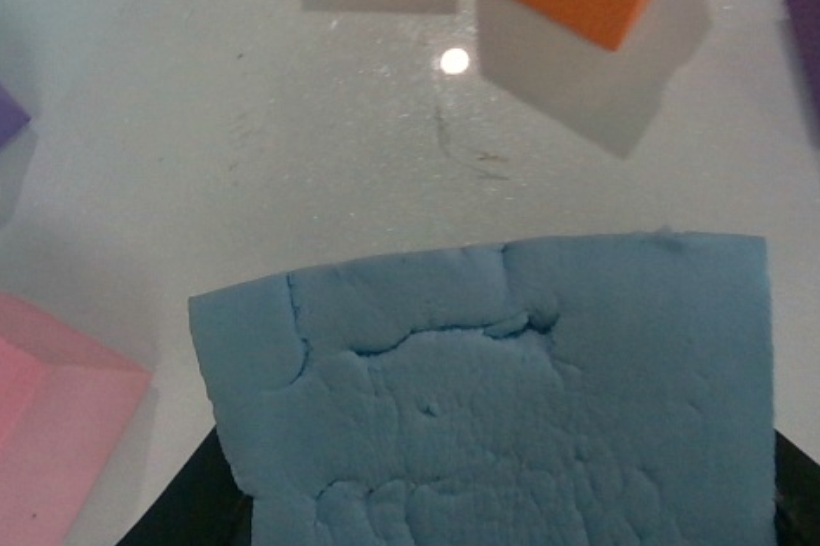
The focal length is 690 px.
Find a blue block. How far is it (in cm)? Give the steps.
Pixel: (524, 420)
Endpoints: (221, 435), (772, 415)
Size in the image = sqrt((772 - 221)^2 + (435 - 415)^2) = 551 px
Physical size ≈ 5.6 cm
Depth = focal length * physical size / size in the image = 690 * 5.6 / 551 = 7.0 cm
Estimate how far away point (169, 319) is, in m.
0.239
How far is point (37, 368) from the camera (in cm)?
17.1
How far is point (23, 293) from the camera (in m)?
0.247
